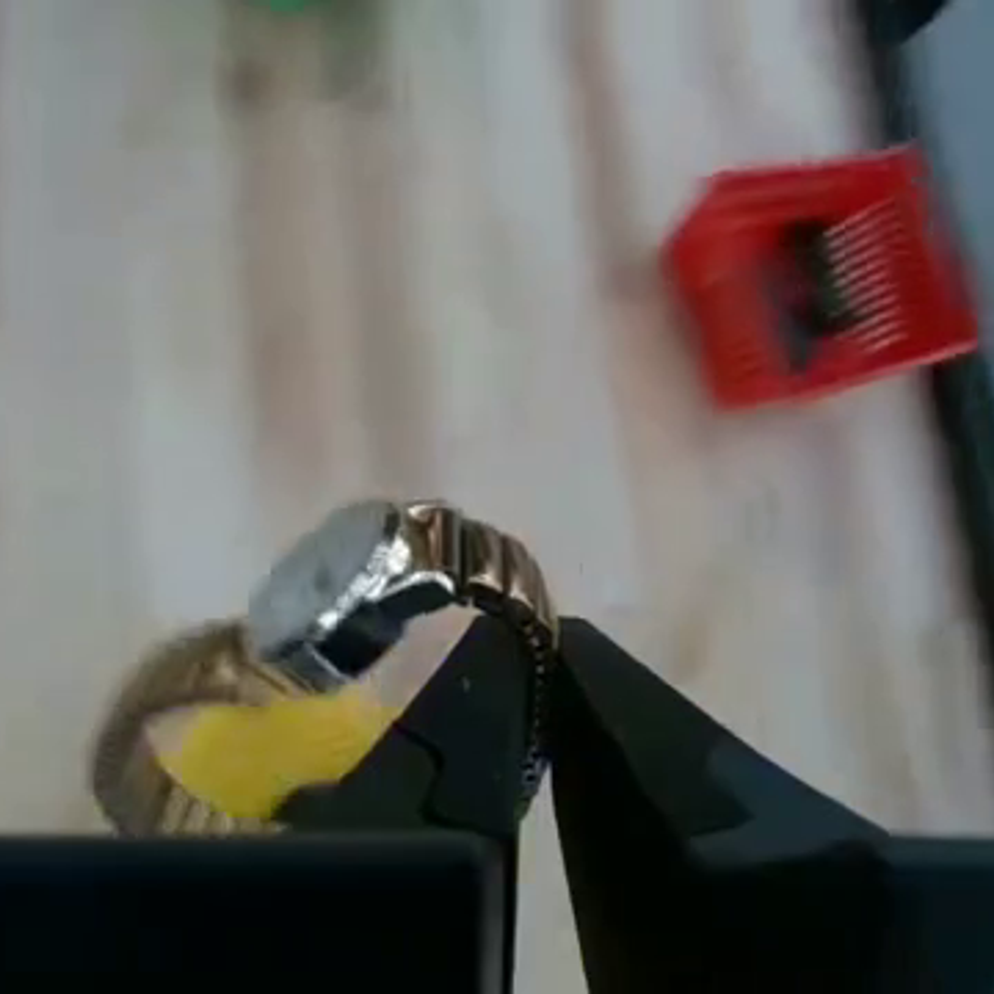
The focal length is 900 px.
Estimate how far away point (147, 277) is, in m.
0.345
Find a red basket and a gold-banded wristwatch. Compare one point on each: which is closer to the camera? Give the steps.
Red basket: at (854, 194), depth ~ 48.4 cm
Gold-banded wristwatch: at (401, 561), depth ~ 10.0 cm
Depths: 10.0 < 48.4
Closer to the camera: gold-banded wristwatch
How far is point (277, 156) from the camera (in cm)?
37.9
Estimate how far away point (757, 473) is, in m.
0.456
